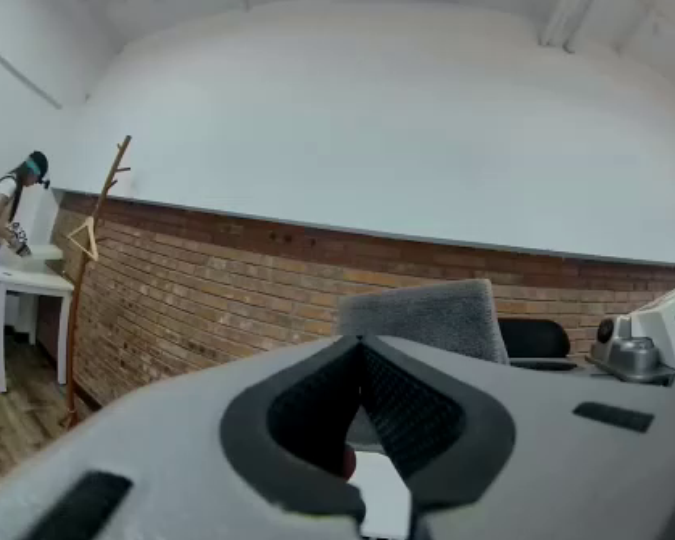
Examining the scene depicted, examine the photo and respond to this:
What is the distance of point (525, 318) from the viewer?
0.872 metres

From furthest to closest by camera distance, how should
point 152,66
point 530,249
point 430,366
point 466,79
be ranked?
1. point 152,66
2. point 466,79
3. point 530,249
4. point 430,366

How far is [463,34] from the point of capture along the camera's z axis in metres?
0.884

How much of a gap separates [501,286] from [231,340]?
120.6cm

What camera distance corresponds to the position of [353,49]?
98.4 centimetres

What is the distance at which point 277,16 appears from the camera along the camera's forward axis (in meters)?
1.116

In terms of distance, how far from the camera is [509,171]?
80.7 cm

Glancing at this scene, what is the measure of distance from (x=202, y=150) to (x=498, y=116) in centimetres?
146.9

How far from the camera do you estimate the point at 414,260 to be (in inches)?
38.98

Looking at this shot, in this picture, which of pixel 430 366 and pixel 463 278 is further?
pixel 463 278

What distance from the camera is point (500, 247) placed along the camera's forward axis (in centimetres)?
82.4

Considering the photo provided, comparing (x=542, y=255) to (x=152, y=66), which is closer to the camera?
(x=542, y=255)

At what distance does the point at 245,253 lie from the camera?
3.670 feet

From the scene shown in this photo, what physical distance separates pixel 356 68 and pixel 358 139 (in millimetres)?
467

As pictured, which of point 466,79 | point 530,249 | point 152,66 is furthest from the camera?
point 152,66

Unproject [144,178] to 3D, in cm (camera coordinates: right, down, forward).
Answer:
(-110.2, -46.0, 111.4)

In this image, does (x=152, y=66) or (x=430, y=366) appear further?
(x=152, y=66)

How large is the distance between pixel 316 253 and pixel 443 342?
933mm

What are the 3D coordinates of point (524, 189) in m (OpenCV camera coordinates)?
(0.767, -0.300, 0.794)

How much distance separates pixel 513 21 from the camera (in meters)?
0.831

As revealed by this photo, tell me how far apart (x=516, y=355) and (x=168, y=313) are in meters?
1.568

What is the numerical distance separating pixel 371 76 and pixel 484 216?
2.848ft

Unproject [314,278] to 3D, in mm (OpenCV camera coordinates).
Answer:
(-97, 36, 1054)
